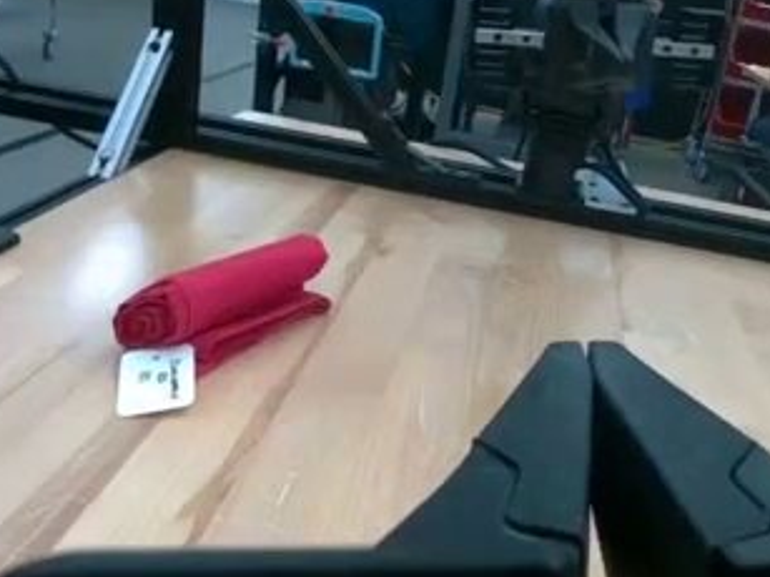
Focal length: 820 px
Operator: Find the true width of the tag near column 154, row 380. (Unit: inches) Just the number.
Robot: 1.3
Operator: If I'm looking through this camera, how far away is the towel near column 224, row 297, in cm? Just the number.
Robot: 42.4
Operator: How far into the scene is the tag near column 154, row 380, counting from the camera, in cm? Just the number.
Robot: 37.5
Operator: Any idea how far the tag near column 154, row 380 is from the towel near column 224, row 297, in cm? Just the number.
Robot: 6.2
